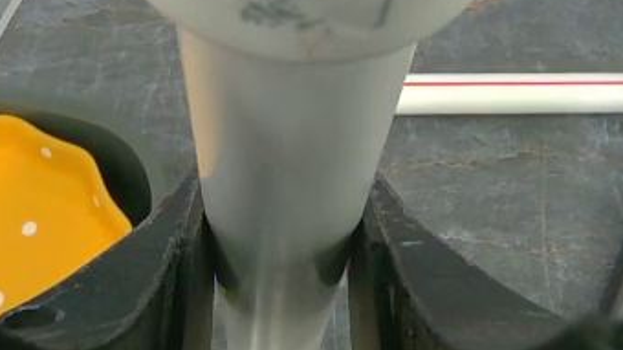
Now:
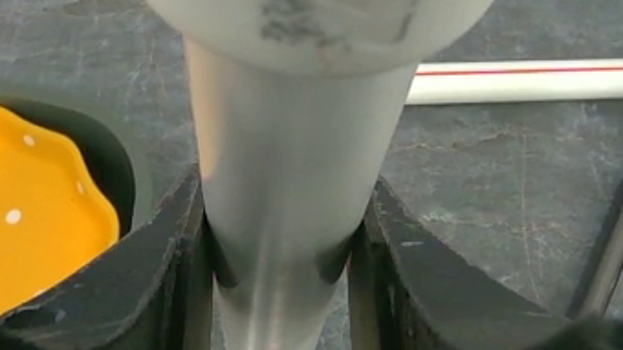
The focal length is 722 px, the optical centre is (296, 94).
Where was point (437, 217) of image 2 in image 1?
[455, 236]
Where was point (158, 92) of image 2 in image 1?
[176, 105]
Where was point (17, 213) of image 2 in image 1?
[33, 225]
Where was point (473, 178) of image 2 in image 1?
[492, 197]
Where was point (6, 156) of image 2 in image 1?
[23, 168]
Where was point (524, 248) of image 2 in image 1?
[544, 269]
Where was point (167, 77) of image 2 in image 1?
[185, 90]
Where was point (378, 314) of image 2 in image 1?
on the gripper
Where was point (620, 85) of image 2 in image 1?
out of view
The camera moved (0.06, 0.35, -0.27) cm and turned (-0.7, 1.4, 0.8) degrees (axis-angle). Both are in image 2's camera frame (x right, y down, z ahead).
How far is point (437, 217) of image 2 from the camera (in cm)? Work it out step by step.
Same point in image 1: (455, 236)
Lens distortion: small
Without the rotation = (455, 236) rotated by (0.7, -1.4, -0.8) degrees = (438, 224)
Disparity in y = 224 − 217 = 7 px, too small to triangulate
Depth ≈ 41.8 cm
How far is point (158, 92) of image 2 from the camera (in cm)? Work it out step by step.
Same point in image 1: (176, 105)
Lens distortion: small
Without the rotation = (176, 105) rotated by (0.7, -1.4, -0.8) degrees = (158, 98)
Disparity in y = 98 − 92 = 6 px, too small to triangulate
Depth ≈ 45.1 cm
